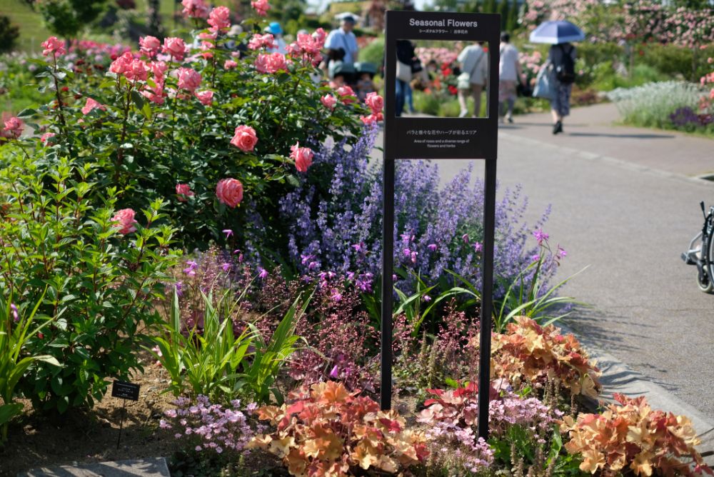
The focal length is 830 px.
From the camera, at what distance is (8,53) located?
32438 mm

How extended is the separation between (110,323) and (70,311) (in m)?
0.17

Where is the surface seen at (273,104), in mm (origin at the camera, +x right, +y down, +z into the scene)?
(-511, -823, 5086)

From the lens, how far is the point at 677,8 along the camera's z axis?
83.4 feet

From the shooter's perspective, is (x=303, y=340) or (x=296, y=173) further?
(x=296, y=173)

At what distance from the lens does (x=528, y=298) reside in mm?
4699

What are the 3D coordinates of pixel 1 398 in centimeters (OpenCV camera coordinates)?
(-149, 67, 347)

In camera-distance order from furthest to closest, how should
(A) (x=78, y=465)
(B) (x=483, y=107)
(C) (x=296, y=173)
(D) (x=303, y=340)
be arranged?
1. (B) (x=483, y=107)
2. (C) (x=296, y=173)
3. (D) (x=303, y=340)
4. (A) (x=78, y=465)

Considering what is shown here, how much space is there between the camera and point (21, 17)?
50.2 metres

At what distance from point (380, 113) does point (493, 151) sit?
2.20m

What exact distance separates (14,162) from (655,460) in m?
3.26

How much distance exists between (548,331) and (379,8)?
52.0 meters

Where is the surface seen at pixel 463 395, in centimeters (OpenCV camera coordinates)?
(46, 68, 361)

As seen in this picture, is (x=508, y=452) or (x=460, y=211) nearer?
(x=508, y=452)

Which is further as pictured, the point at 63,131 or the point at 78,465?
the point at 63,131

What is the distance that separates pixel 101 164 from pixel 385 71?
190 cm

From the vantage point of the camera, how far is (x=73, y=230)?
339 centimetres

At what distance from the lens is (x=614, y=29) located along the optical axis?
100ft

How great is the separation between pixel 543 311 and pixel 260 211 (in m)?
1.85

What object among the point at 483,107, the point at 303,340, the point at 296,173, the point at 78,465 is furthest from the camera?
the point at 483,107

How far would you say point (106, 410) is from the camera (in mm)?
3633

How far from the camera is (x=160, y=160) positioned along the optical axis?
4.64 m

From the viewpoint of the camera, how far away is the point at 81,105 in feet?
16.8
